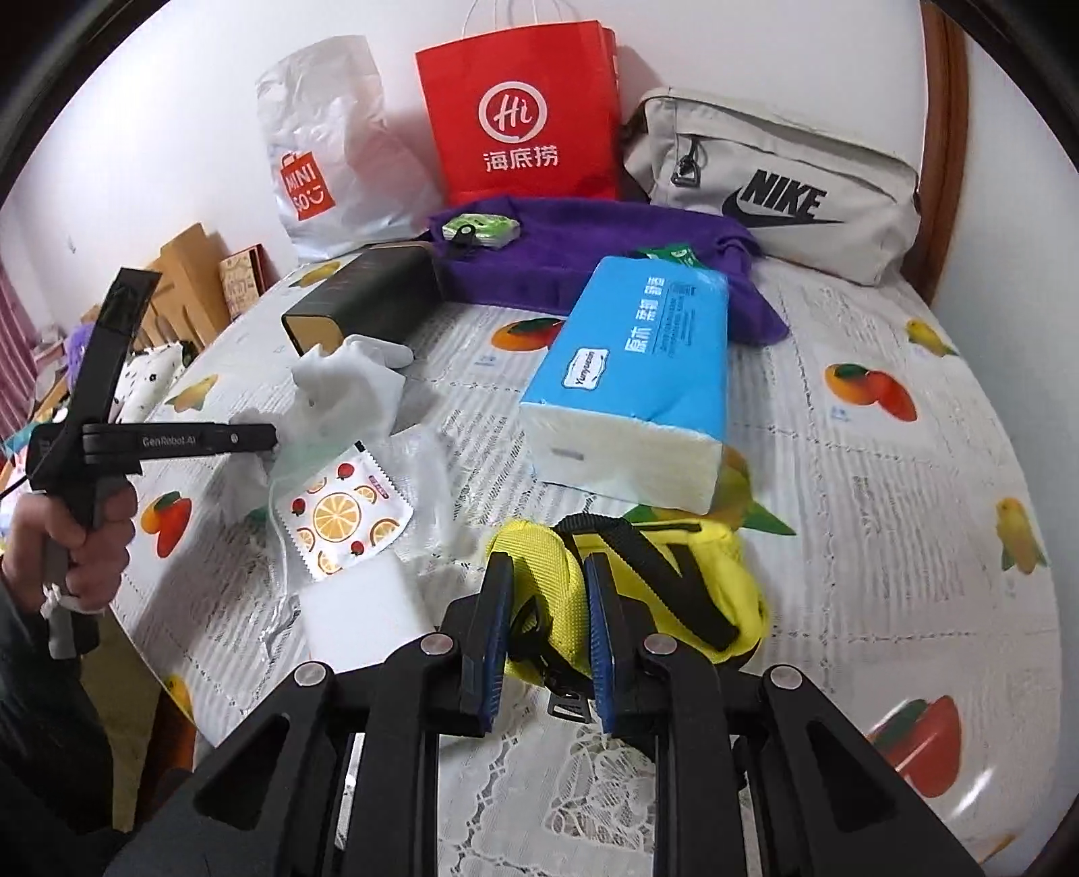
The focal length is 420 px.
Suppose something hits the green packet at [496, 229] on the side opposite the yellow pouch. Does the green packet at [496, 229] move right or left in the image? Answer: Right.
Counting pixel rows from the top of the image, which of the green packet at [496, 229] or the yellow pouch has the higher row index? Answer: The yellow pouch.
If the camera may only move in a straight line, which of the green packet at [496, 229] or the yellow pouch is the shorter trip to bump? Answer: The yellow pouch.
If you traced a finger across the picture starting from its left side, would it hit the green packet at [496, 229] after the yellow pouch? Answer: No.
Lowering the maximum range of a depth filter until one of the yellow pouch or the green packet at [496, 229] is dropped, which goes first? Answer: The green packet.
